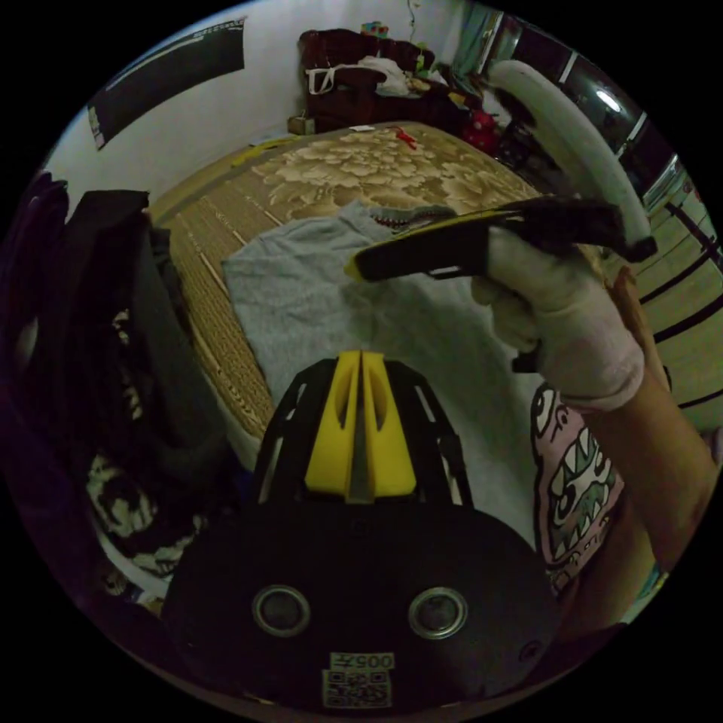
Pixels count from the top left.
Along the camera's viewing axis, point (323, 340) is 25.2 centimeters out.
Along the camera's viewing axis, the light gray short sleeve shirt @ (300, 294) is 26.3 centimeters out.
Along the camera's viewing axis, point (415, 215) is 31.3 centimeters out.
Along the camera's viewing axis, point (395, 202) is 34.2 centimeters out.
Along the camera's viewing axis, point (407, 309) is 27.0 centimeters out.
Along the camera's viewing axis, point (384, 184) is 35.5 centimeters out.
